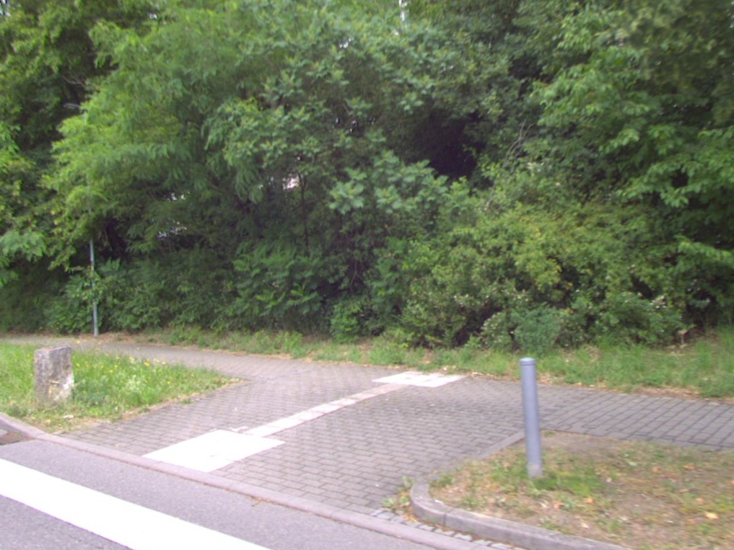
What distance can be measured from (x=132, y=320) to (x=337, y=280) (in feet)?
22.1

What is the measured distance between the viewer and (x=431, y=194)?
1042cm

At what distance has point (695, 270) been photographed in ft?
31.3

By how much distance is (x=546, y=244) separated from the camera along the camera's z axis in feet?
31.5

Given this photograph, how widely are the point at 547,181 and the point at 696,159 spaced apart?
1.94 metres

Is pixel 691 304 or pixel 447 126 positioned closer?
pixel 691 304

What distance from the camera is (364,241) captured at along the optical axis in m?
11.7

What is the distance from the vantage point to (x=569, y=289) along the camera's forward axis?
32.3ft

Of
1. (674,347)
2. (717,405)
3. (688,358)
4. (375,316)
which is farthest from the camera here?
(375,316)

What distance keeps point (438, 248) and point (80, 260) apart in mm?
13739

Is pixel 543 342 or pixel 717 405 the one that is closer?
pixel 717 405

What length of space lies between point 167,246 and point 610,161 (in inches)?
504

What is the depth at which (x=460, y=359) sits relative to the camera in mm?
9148

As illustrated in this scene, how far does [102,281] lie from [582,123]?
488 inches

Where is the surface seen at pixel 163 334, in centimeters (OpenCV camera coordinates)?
(-460, 130, 1596)

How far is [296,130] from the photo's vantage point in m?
11.2

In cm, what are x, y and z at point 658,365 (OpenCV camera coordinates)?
(310, 94, 794)

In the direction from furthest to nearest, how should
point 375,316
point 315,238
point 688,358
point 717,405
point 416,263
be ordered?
point 315,238 → point 375,316 → point 416,263 → point 688,358 → point 717,405

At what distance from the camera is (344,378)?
864cm

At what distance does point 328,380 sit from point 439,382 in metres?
1.43

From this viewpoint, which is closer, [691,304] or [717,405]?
[717,405]

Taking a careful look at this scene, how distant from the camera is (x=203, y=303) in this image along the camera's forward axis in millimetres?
16836

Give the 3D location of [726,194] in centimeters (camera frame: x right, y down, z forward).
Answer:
(438, -95, 916)
